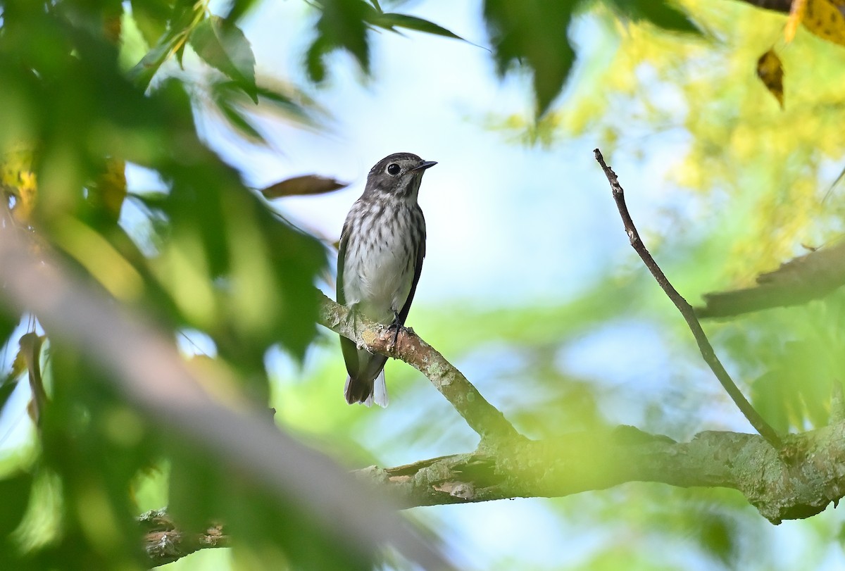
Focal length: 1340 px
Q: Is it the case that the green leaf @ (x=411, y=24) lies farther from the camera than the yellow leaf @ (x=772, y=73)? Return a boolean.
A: False
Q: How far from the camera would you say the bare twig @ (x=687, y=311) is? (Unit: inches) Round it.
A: Approximately 29 inches.
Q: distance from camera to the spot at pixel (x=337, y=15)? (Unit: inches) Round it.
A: Approximately 26 inches.
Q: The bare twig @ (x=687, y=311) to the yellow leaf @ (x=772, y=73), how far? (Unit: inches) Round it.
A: Approximately 7 inches.
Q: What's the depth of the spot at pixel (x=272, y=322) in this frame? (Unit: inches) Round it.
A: Approximately 24 inches.
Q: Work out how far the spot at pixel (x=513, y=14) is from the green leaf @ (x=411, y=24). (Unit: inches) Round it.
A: Approximately 2 inches.
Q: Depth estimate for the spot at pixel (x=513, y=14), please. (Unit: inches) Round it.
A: Approximately 25 inches.
